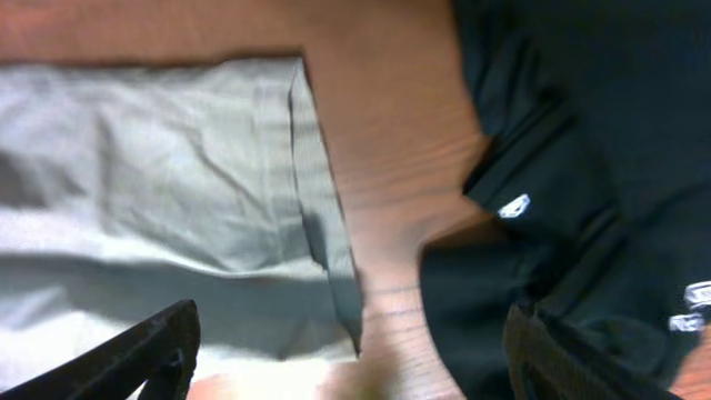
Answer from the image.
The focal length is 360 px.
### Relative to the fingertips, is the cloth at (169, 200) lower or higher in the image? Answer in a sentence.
The cloth at (169, 200) is higher in the image.

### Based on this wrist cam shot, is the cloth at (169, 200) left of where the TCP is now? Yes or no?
Yes.

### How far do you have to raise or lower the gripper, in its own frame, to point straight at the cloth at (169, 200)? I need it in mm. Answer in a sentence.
It's 31 mm down.

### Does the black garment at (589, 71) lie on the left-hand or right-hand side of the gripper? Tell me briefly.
The black garment at (589, 71)? right.

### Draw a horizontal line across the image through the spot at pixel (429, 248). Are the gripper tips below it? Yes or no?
Yes.

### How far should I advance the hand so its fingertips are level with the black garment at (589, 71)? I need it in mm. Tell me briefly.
121 mm in the pointing direction.

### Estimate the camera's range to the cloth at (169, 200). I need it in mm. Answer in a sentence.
The depth is 244 mm.

